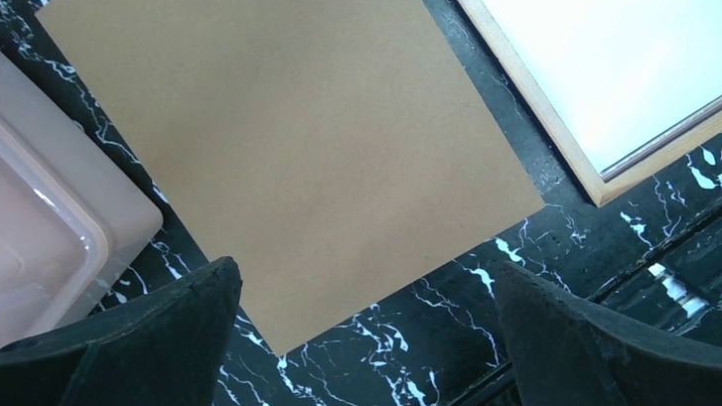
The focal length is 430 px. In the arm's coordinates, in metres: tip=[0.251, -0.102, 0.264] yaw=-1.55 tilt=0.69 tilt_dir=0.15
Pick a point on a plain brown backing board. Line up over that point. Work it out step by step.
Plain brown backing board: at (279, 84)
Going straight down, the gripper lands at: (397, 183)
Error right in the image ~ -0.108 m
Error up in the image ~ 0.087 m
Image right, in the arm's axes = (cos(yaw), sin(yaw)) = (cos(-1.55), sin(-1.55)) = (0.021, -1.000)
Image up, in the arm's axes = (-sin(yaw), cos(yaw)) = (1.000, 0.021)
Move = error right * image right + error up * image up = -0.108 * (0.021, -1.000) + 0.087 * (1.000, 0.021) = (0.085, 0.110) m
Goal = tip + move = (0.251, -0.102) + (0.085, 0.110) = (0.336, 0.008) m
Distance to move = sqrt(0.085**2 + 0.110**2) = 0.139 m
Lined up already (within 0.02 m)? 0.139 >= 0.02, so no
